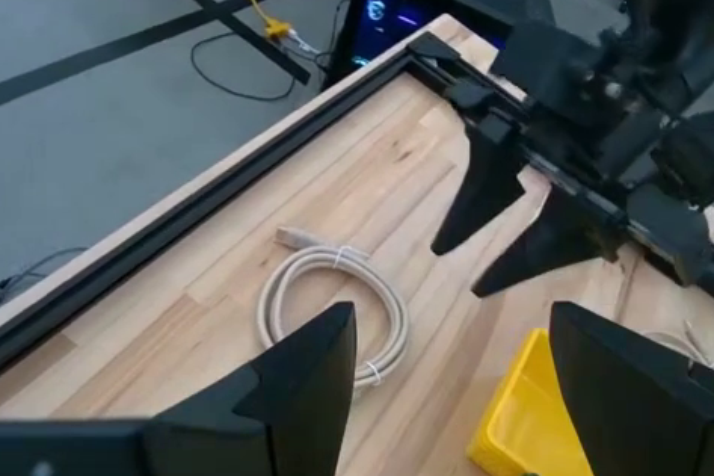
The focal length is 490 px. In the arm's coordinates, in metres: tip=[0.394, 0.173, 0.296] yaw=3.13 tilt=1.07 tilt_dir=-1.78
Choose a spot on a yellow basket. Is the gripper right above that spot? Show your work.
Yellow basket: pixel (524, 442)
Going straight down, the gripper lands: below the picture
Gap right in the picture ≈ 0.194 m
Gap up in the picture ≈ 0.076 m
Picture right, in the arm's axes = (cos(yaw), sin(yaw)) = (cos(3.13), sin(3.13)) = (-1.000, 0.012)
Picture up, in the arm's axes = (-sin(yaw), cos(yaw)) = (-0.012, -1.000)
Move = gap right × picture right + gap up × picture up = 0.194 × (-1.000, 0.012) + 0.076 × (-0.012, -1.000) = (-0.195, -0.074) m
Target = tip + move = (0.394, 0.173) + (-0.195, -0.074) = (0.199, 0.099) m
Length of the move = √((-0.195)² + (-0.074)²) = 0.209 m
Lined up (within 0.02 m)? 0.209 ≥ 0.02, so no
